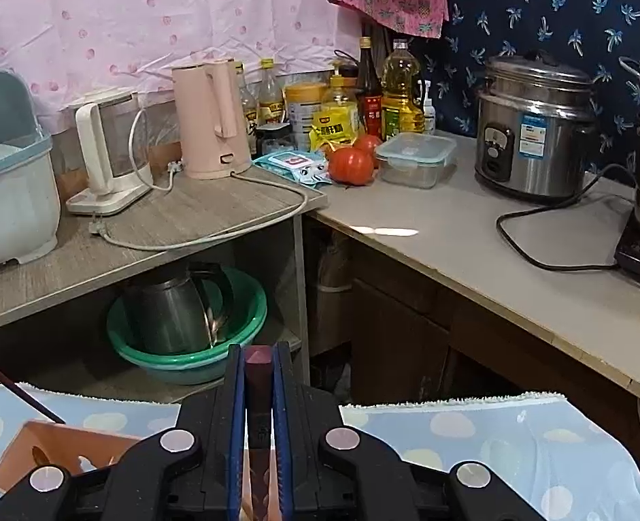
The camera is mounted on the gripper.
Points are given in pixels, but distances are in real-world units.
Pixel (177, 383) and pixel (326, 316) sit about 38.9 centimetres from each other.
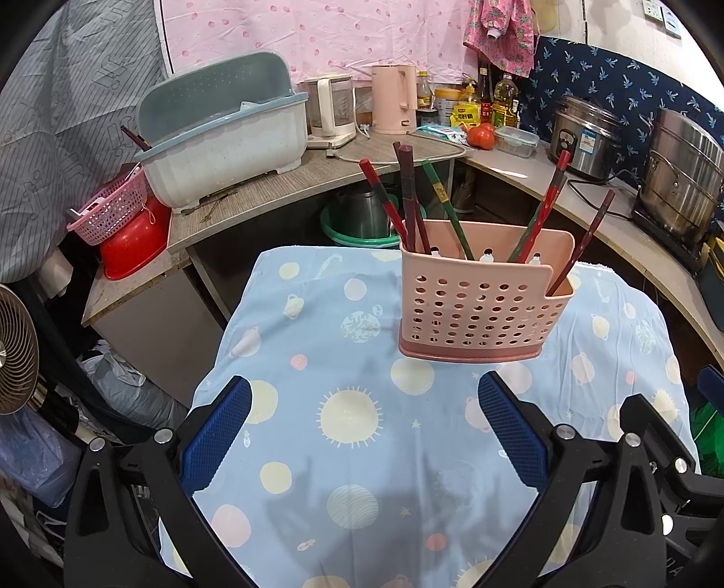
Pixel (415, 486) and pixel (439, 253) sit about 23.8 centimetres from each other.
